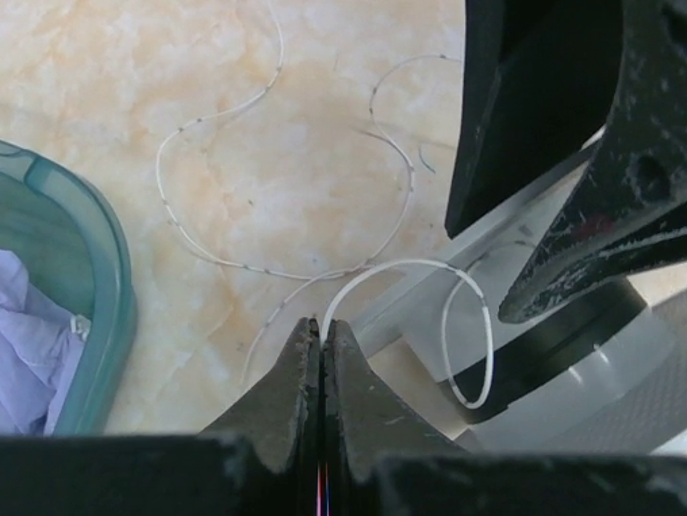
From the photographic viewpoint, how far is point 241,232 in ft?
1.165

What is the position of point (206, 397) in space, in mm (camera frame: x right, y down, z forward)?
(-80, 81, 337)

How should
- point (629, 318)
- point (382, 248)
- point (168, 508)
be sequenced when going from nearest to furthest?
point (168, 508), point (629, 318), point (382, 248)

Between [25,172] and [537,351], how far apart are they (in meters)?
0.251

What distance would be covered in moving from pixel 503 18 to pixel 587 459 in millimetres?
98

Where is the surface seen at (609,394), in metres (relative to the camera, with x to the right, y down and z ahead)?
(0.078, 0.040, 0.174)

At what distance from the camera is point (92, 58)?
1.278ft

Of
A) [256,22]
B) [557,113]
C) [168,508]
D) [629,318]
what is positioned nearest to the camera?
[168,508]

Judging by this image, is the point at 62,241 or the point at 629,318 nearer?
the point at 629,318

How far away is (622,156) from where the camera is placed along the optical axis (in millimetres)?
96

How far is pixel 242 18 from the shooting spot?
0.384m

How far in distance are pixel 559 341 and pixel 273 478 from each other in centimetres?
15.5

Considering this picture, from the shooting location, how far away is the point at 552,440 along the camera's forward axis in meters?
0.184

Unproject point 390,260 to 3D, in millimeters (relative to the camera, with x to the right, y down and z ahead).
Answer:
(27, 2, 341)

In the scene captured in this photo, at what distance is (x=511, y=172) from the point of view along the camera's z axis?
15.5cm

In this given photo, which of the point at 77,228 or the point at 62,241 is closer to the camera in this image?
the point at 77,228

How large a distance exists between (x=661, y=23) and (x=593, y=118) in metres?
0.088

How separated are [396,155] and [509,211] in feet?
0.658

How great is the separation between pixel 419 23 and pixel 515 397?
0.874ft

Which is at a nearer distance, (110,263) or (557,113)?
(557,113)

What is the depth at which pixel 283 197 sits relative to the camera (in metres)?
0.357

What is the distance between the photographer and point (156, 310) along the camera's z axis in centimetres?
35.0

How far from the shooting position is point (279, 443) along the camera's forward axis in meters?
0.076
